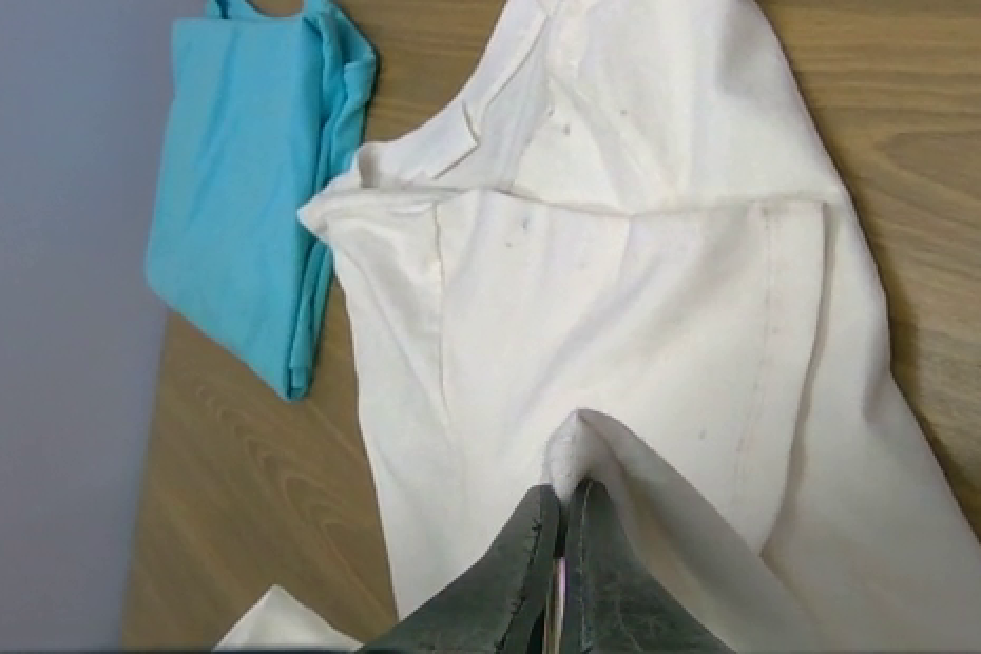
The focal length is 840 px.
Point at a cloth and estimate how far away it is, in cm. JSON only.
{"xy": [268, 91], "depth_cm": 46.9}
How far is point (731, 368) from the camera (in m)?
0.252
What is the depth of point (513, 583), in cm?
9.6
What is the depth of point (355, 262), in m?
0.392
